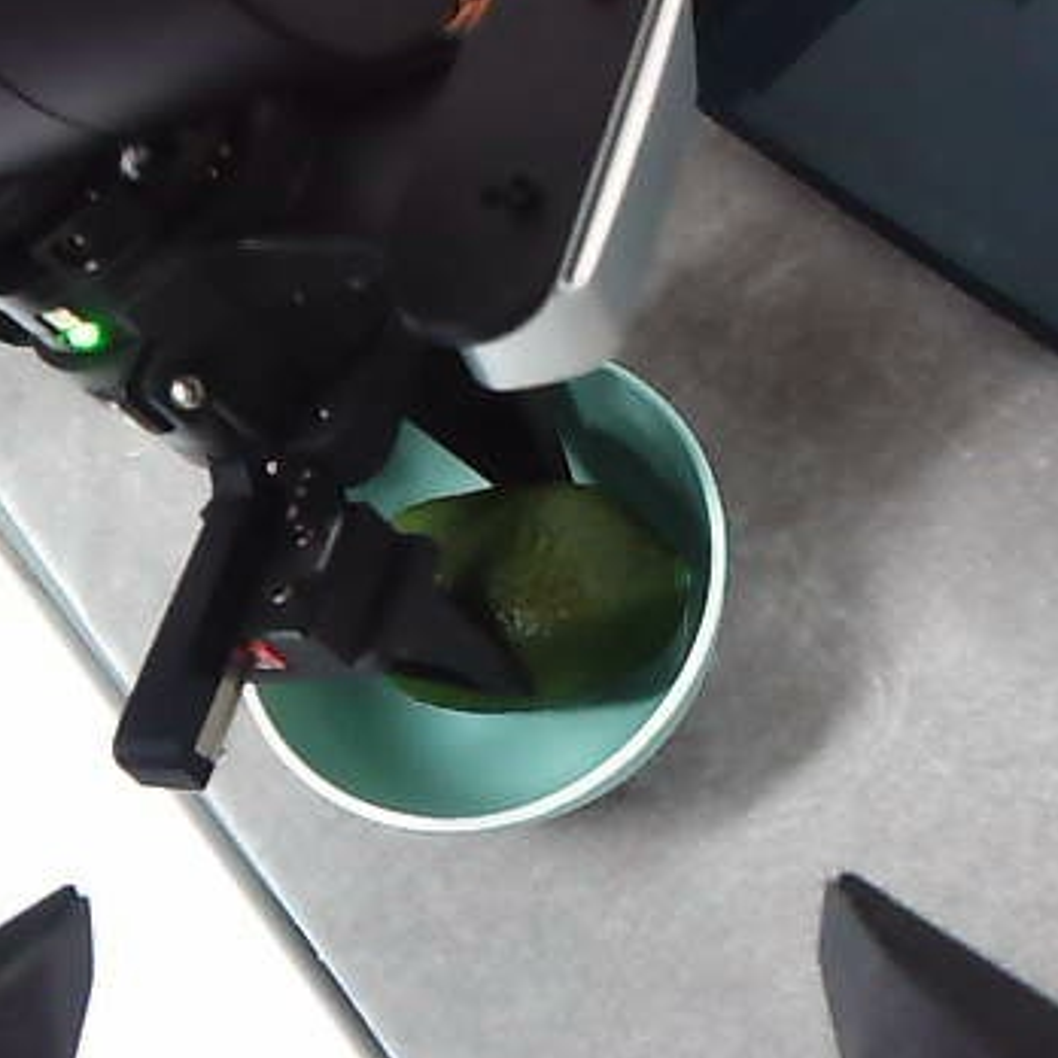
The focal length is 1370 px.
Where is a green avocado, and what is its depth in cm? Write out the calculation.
Position in the image: (548, 560)
Edge pixels: (541, 484), (541, 706)
Size in pixels = 706 - 484 = 222 px
Real size ≈ 5.2 cm
Depth = focal length * real size / size in pixels = 1370 * 5.2 / 222 = 32.1 cm
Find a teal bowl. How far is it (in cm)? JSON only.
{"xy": [408, 764], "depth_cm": 33.8}
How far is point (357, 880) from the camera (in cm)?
36.0
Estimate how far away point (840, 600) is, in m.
0.34
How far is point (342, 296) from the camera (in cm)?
22.8
